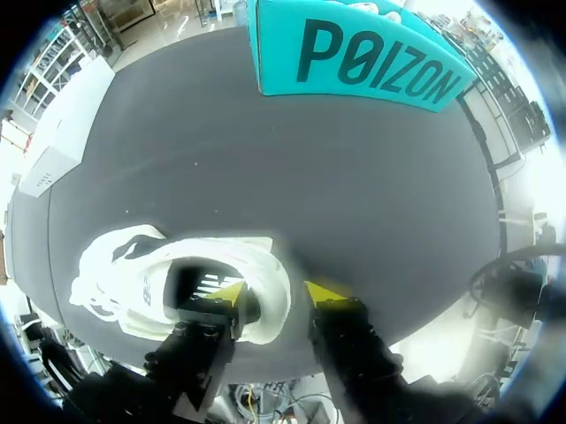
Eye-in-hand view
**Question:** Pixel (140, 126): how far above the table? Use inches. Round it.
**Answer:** Its height is 0 inches.

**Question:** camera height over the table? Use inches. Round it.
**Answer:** It's 8 inches up.

